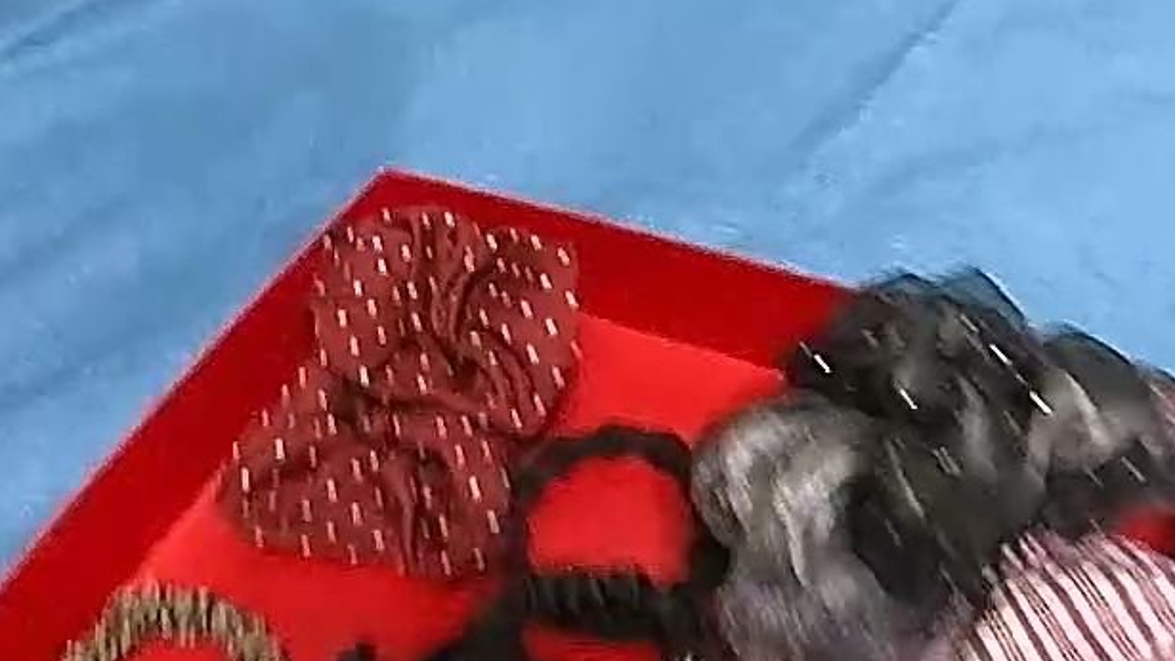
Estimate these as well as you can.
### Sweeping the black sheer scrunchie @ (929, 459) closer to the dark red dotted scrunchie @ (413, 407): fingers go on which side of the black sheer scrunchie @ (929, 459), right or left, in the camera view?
Right.

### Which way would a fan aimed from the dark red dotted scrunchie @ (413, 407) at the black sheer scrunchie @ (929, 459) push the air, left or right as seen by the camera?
Right.

